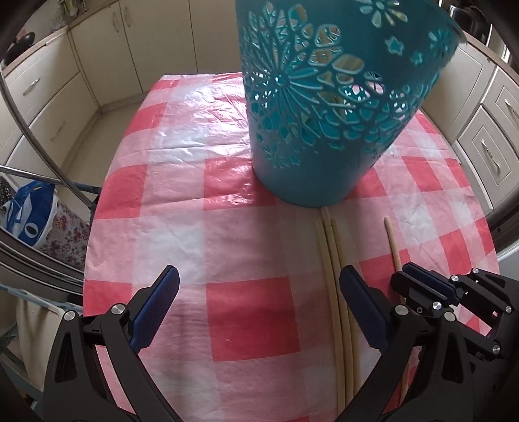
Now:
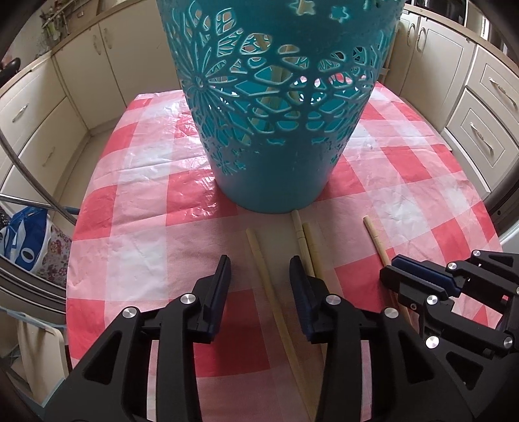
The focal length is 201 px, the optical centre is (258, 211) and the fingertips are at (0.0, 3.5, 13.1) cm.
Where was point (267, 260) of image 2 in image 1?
[300, 250]
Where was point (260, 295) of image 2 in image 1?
[295, 282]
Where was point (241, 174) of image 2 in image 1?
[292, 169]
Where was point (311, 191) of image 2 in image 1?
[343, 190]
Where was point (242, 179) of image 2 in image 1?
[290, 173]
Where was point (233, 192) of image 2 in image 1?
[275, 183]
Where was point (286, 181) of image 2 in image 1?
[331, 181]
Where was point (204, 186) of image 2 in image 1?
[242, 174]
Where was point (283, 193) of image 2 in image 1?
[323, 191]
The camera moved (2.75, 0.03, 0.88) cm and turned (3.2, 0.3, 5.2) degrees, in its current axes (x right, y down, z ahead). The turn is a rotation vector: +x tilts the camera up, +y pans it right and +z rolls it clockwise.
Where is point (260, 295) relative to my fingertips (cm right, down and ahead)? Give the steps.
In image 1: (295, 282)
Lens distortion: small
Without the rotation = (295, 282) rotated by (-3.2, -0.3, -5.2) degrees = (302, 291)
Parallax in x = 302 - 260 = 42 px
Pixels from centre = 302 - 258 = 44 px
Depth = (focal length * move right - pixels from centre * move ahead) / parallax = (201 * 2.75 - 44 * 0.88) / 42 = (552.75 - 38.72) / 42 = 514.03 / 42 = 12.2 cm
Right of the camera: about 0.1 cm
Down from the camera: about 5.4 cm
Offset = (right, down, depth) - fingertips = (0.1, 5.4, 12.2) - (0.0, 3.5, 13.1) = (0.1, 1.9, -0.9) cm
Between the fingers? maybe
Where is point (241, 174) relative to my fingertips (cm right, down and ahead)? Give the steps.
In image 1: (292, 169)
Lens distortion: small
Without the rotation = (292, 169) rotated by (-3.2, -0.3, -5.2) degrees = (287, 178)
Parallax in x = 287 - 241 = 46 px
Pixels from centre = 287 - 258 = 29 px
Depth = (focal length * move right - pixels from centre * move ahead) / parallax = (201 * 2.75 - 29 * 0.88) / 46 = (552.75 - 25.52) / 46 = 527.23 / 46 = 11.5 cm
Right of the camera = (x - centre x) * depth / focal length = (241 - 258) * 11.5 / 201 = -1.0 cm
Down from the camera = (y - centre y) * depth / focal length = (174 - 211) * 11.5 / 201 = -2.1 cm
Offset = (right, down, depth) - fingertips = (-1.0, -2.1, 11.5) - (0.0, 3.5, 13.1) = (-1.0, -5.6, -1.6) cm
Between the fingers? no
